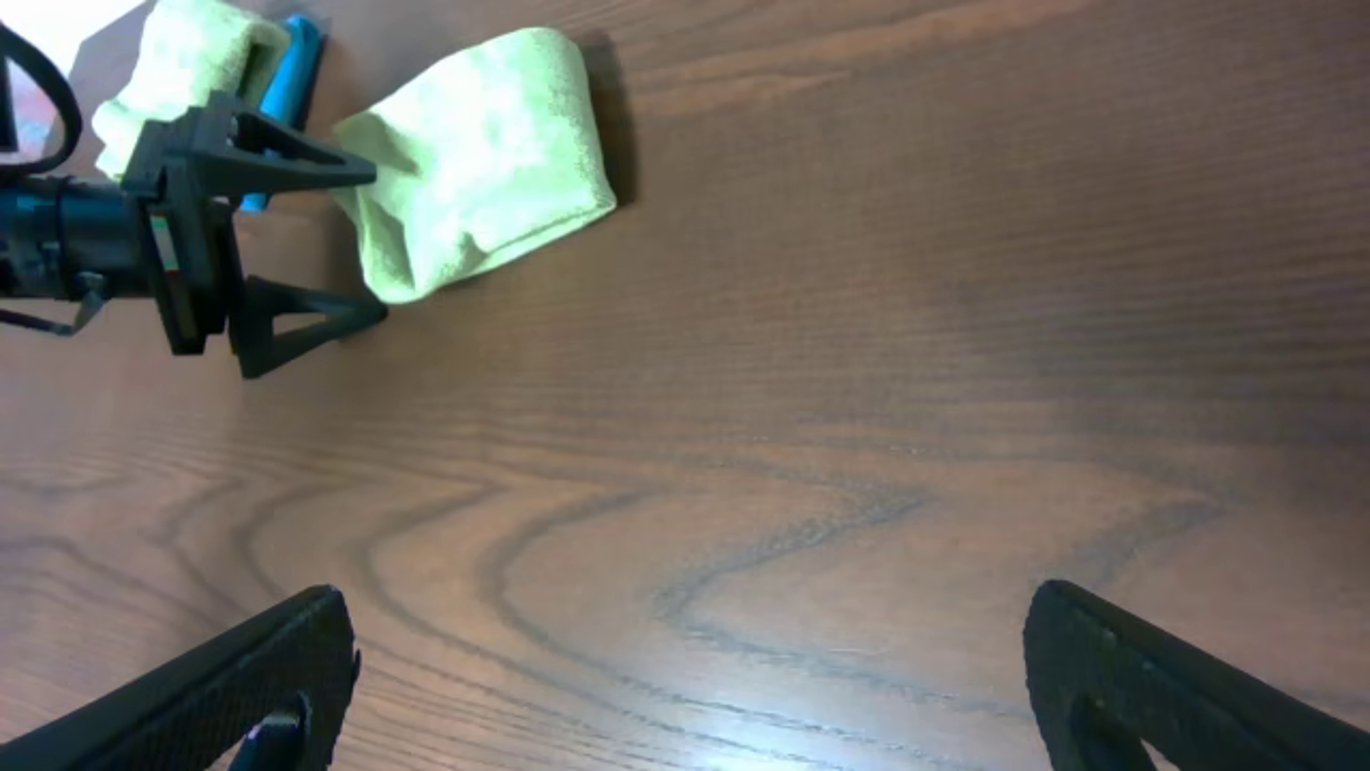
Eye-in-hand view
Let me know the depth of the cloth at (478, 140). Tell me briefly.
Roughly 13.5 in from the viewpoint.

How wide does the cloth at (478, 140) measure? Tell me briefly.
Maybe 4.1 in.

